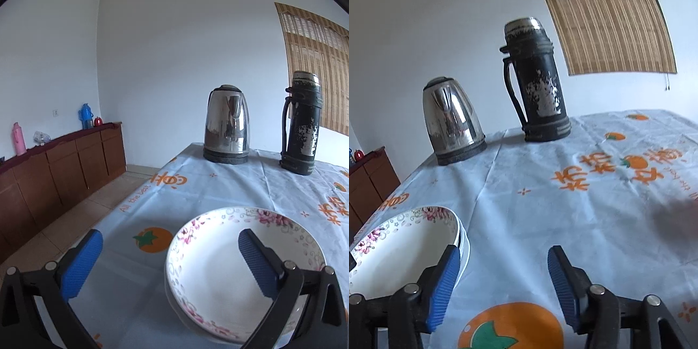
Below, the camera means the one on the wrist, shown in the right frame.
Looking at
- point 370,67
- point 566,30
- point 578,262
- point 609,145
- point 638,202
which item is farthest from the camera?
point 370,67

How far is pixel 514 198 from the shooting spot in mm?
308

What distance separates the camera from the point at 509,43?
42.8cm

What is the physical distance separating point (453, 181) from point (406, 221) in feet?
0.617

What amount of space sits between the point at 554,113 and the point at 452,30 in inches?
64.47

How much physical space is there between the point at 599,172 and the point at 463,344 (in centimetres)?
30.9

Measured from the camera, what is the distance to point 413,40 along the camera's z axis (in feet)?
4.677

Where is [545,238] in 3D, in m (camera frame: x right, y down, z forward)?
(0.026, 0.072, 0.221)

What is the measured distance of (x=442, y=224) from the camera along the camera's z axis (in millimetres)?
229

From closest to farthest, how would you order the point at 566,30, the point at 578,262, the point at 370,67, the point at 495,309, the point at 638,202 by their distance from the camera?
the point at 495,309, the point at 578,262, the point at 638,202, the point at 566,30, the point at 370,67

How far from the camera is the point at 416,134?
1.910 m

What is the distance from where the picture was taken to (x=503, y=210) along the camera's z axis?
28.7 cm

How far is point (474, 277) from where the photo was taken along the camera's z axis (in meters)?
0.187

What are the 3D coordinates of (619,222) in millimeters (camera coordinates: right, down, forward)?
(116, 54, 216)

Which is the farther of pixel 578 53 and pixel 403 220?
pixel 578 53

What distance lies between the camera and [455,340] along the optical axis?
0.402ft

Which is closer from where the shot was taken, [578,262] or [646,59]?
[578,262]

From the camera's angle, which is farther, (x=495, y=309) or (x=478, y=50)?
(x=478, y=50)

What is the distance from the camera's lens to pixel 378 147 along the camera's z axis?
2.002 metres

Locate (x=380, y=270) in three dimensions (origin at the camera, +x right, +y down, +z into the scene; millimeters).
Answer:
(-183, 120, 190)

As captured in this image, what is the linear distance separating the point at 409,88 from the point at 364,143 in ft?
3.444

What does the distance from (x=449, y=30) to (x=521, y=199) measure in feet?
6.142

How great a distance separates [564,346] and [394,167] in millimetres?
2585
